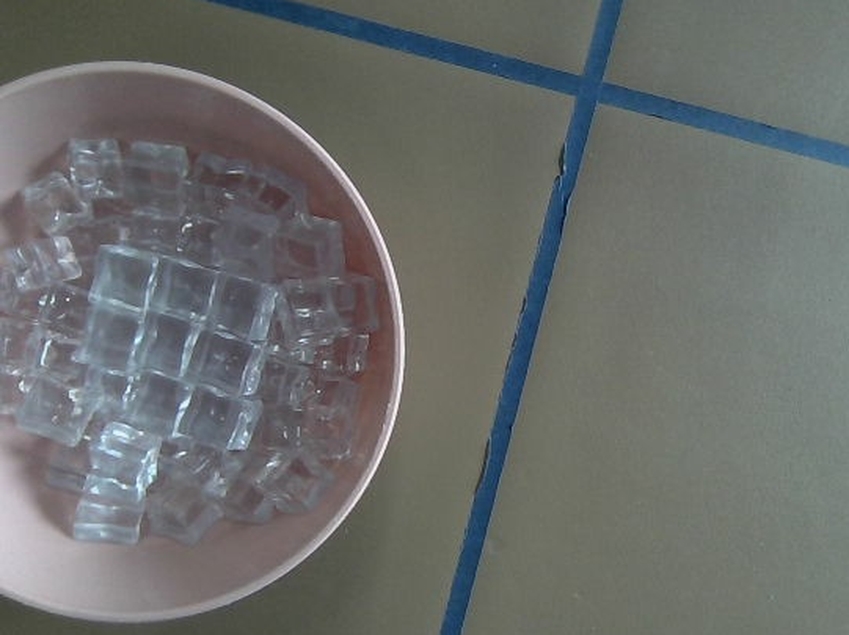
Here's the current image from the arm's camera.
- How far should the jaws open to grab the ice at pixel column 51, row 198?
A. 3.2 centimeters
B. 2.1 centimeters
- B
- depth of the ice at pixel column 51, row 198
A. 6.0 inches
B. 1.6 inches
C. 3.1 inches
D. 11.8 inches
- D
